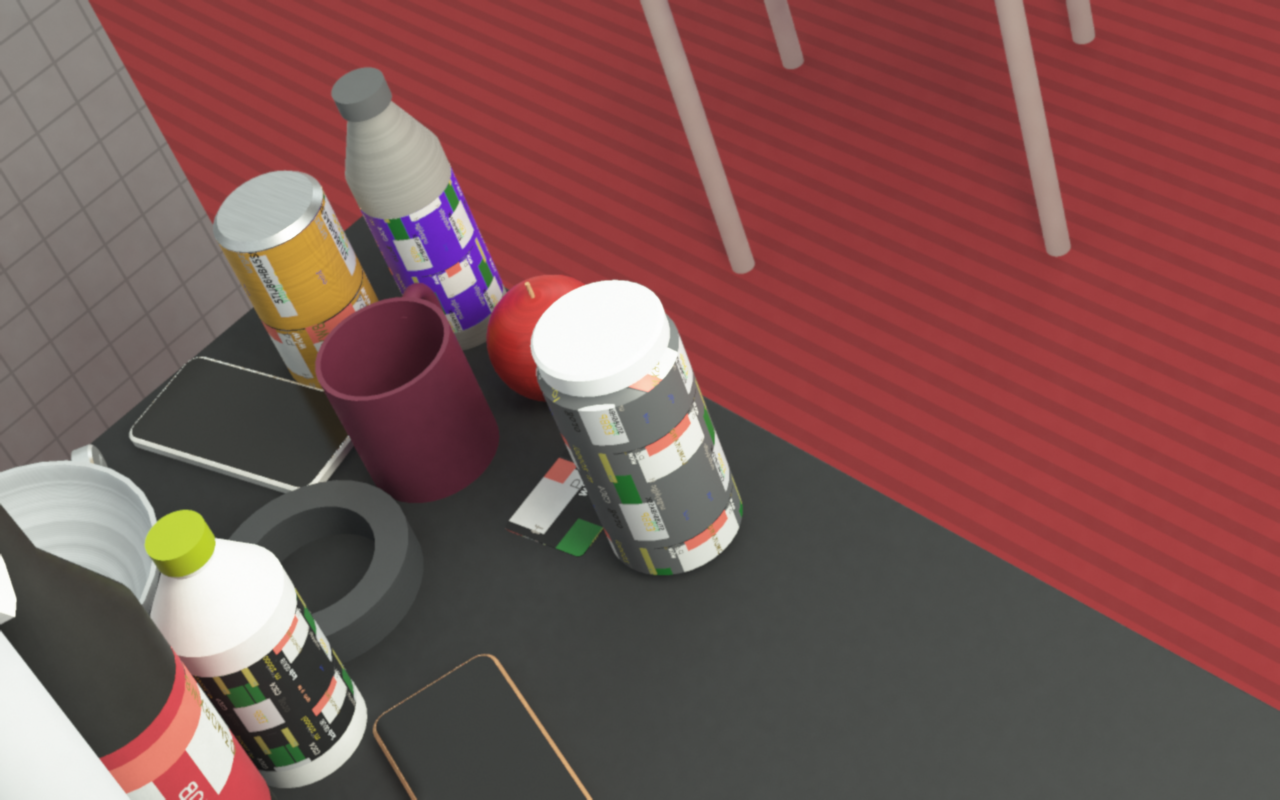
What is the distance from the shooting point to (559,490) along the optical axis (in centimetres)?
123.2

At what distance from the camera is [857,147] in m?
2.833

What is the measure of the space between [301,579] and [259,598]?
171 millimetres

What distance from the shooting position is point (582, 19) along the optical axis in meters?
3.183

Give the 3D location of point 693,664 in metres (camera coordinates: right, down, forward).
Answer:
(0.027, 0.131, 1.126)

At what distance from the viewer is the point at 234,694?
1.087 m

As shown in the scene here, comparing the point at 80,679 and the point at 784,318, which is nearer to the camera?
the point at 80,679

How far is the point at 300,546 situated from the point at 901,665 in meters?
0.359

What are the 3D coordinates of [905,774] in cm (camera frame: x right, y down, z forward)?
(12.3, 17.3, 104.8)

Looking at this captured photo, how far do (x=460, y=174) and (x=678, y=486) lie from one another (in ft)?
6.386

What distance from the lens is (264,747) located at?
1119 millimetres

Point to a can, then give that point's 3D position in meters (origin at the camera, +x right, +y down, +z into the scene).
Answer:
(292, 263), at (-0.194, -0.076, 1.266)

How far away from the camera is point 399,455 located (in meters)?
1.228

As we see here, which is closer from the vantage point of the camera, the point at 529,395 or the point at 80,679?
the point at 80,679

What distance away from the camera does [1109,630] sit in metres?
1.071

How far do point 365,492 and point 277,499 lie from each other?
0.174ft

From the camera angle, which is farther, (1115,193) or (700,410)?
(1115,193)

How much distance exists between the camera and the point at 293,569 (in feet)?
4.097
